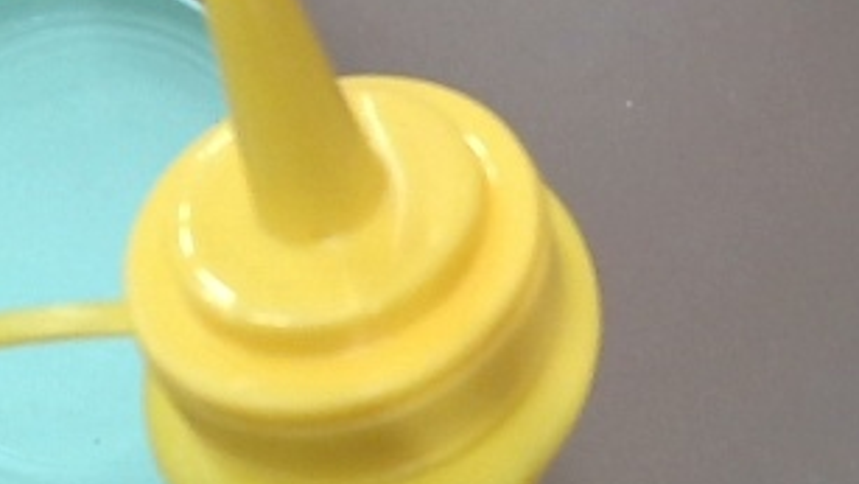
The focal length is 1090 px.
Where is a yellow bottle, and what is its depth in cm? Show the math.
Location: (362, 281)
Endpoints: (130, 304), (587, 390)
Size in pixels = √((587 − 130)² + (390 − 304)²) = 465 px
Real size ≈ 4.3 cm
Distance from the camera = focal length × real size / size in pixels = 1090 × 4.3 / 465 = 10.1 cm
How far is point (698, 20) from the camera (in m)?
0.40
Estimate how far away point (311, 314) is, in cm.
9.1
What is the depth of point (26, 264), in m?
0.39
